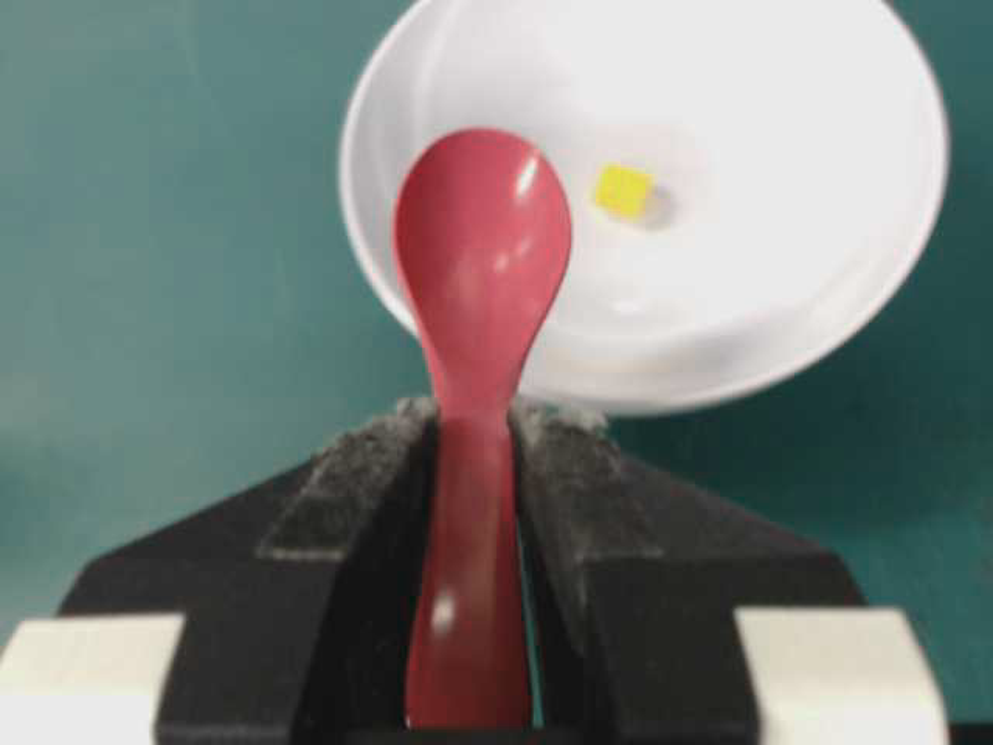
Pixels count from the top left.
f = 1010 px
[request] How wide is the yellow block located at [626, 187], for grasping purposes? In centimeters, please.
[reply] Just about 1.6 centimeters.
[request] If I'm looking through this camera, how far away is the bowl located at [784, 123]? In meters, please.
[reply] Roughly 0.296 meters from the viewpoint.
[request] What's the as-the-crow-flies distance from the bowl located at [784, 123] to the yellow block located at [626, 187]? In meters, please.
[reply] About 0.049 meters apart.
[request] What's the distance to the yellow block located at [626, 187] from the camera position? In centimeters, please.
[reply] I'd say 30.4 centimeters.
